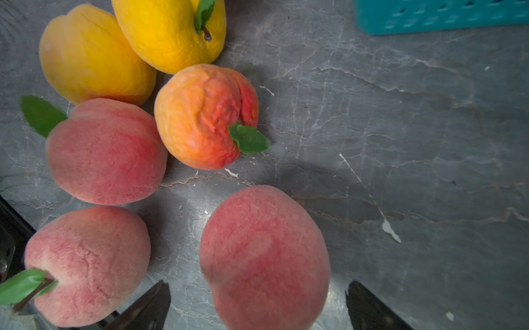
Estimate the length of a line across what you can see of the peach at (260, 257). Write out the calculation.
Physical size ≈ 6.6 cm
Endpoints: (199, 257), (328, 257)
Apparent size = 328 - 199 = 129 px
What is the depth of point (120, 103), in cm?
14.1
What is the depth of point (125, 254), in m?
0.140
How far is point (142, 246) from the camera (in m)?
0.155
